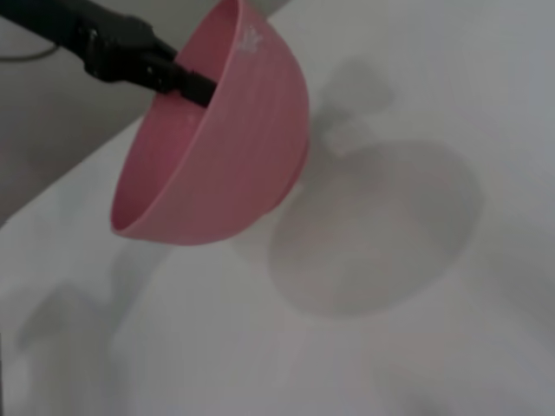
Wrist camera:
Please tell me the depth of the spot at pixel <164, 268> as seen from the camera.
43.2 centimetres from the camera.
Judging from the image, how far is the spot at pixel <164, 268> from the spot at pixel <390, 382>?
Estimated: 22.1 centimetres.
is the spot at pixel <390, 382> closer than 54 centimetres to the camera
Yes.
